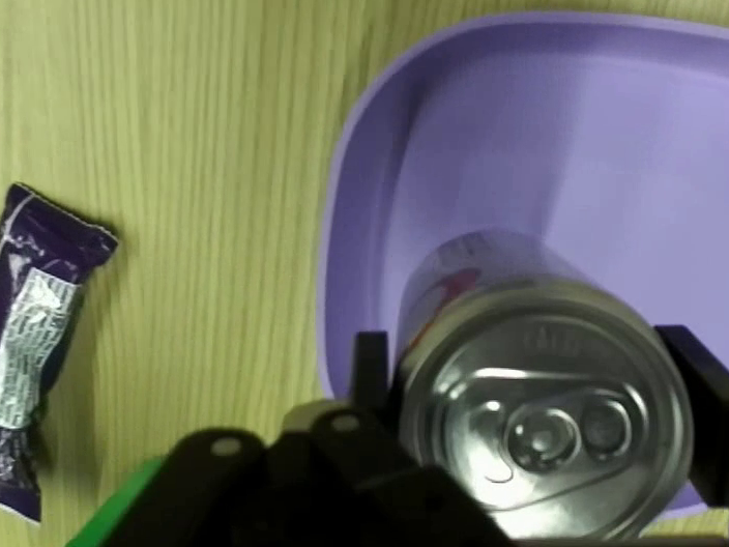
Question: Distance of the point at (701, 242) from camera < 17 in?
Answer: yes

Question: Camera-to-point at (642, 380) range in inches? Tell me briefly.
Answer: Around 5.4 in.

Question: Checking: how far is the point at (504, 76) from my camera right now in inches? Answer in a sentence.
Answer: It's 10.5 in away.

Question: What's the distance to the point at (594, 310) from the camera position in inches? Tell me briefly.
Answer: Maybe 5.4 in.

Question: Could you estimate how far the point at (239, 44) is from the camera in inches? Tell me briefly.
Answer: Roughly 10.9 in from the viewpoint.

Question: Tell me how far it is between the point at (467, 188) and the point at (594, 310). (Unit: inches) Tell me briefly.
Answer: 5.9 in or so.

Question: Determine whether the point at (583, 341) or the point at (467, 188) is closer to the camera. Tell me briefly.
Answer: The point at (583, 341), by the look of it.

